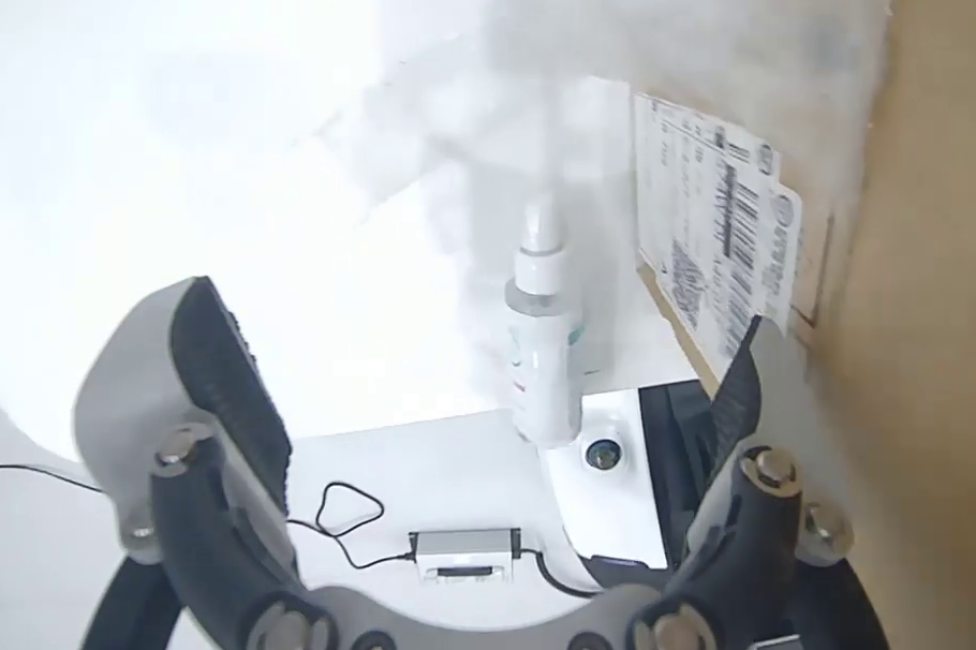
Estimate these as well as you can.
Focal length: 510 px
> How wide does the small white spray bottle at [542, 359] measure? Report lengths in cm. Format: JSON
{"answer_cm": 3.7}
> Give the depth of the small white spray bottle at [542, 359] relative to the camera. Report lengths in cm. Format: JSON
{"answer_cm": 25.4}
